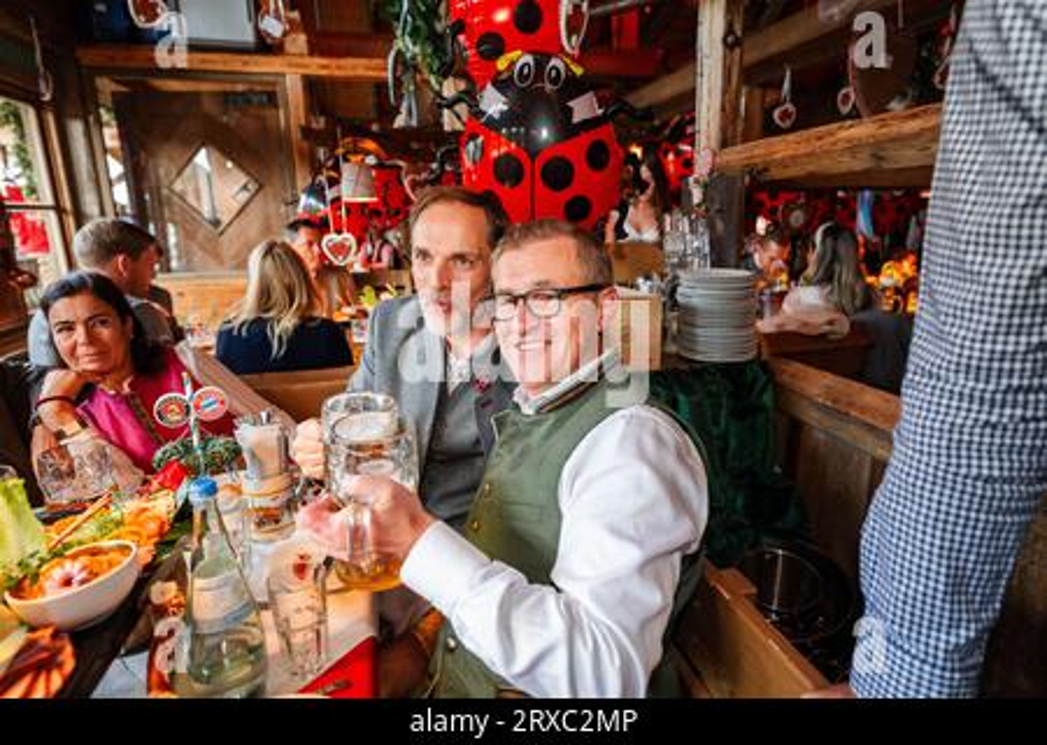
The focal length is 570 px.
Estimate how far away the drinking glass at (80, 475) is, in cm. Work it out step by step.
Edge pixels: (38, 484), (112, 459)
Real size ≈ 21.8 cm
Size in the image = √((112 − 38)² + (484 − 459)²) = 78 px
Distance from the camera = focal length × real size ÷ size in the image = 570 × 21.8 ÷ 78 = 159.3 cm
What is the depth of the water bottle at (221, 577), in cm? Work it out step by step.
Edge pixels: (211, 477), (200, 696)
Real size ≈ 36.0 cm
Size in the image = √((211 − 200)² + (696 − 477)²) = 219 px
Distance from the camera = focal length × real size ÷ size in the image = 570 × 36.0 ÷ 219 = 93.7 cm
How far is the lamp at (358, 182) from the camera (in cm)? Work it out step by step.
Edge pixels: (357, 161), (357, 203)
Real size ≈ 32.2 cm
Size in the image = 203 − 161 = 42 px
Distance from the camera = focal length × real size ÷ size in the image = 570 × 32.2 ÷ 42 = 437.0 cm
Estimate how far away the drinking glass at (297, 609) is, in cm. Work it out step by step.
Edge pixels: (297, 537), (297, 679)
Real size ≈ 25.4 cm
Size in the image = 679 − 537 = 142 px
Distance from the camera = focal length × real size ÷ size in the image = 570 × 25.4 ÷ 142 = 102.0 cm
